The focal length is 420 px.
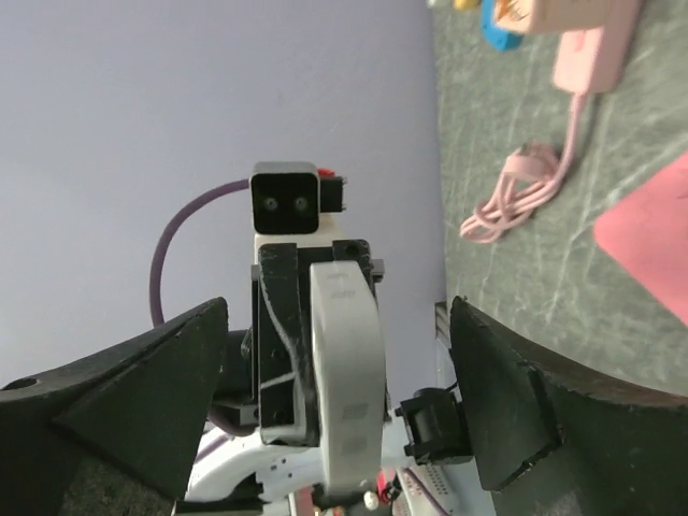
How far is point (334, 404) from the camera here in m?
0.128

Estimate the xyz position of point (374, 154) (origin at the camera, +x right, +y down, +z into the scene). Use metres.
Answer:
(0.040, -0.178, 0.739)

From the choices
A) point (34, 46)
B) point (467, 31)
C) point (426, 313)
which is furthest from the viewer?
point (426, 313)

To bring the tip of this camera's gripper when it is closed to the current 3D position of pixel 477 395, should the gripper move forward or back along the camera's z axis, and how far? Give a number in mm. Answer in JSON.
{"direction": "back", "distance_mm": 34}

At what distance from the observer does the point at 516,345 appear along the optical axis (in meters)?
0.099

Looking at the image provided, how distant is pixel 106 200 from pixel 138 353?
0.696 meters

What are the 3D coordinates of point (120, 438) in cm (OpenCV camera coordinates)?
(-4.5, 3.6, 8.2)

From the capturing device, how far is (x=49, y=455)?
0.063 meters

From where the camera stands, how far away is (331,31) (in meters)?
0.683

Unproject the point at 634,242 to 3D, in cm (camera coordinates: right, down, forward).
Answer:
(17.8, -0.9, 26.4)

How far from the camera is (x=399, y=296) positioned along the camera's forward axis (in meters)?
0.815

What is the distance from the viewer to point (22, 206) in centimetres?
65.9

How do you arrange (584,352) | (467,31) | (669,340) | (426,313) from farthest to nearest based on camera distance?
(426,313) → (467,31) → (584,352) → (669,340)

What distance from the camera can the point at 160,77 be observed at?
2.159 feet

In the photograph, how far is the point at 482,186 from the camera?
567mm

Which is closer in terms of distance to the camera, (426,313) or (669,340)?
(669,340)

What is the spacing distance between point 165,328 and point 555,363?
0.095 meters

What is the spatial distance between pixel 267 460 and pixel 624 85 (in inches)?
17.84

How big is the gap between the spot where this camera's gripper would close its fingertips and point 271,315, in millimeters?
68

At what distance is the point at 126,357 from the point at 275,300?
119 mm

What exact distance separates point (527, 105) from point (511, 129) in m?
0.040

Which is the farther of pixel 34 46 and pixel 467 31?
pixel 34 46

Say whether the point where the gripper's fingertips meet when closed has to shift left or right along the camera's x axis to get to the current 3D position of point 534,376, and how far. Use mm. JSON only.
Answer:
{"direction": "right", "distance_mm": 41}

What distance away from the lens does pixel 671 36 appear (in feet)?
0.886

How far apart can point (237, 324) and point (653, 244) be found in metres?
0.654

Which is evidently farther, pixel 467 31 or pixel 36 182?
pixel 36 182

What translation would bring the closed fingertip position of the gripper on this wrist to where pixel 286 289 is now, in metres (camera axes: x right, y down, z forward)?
(-0.028, -0.001, 0.064)
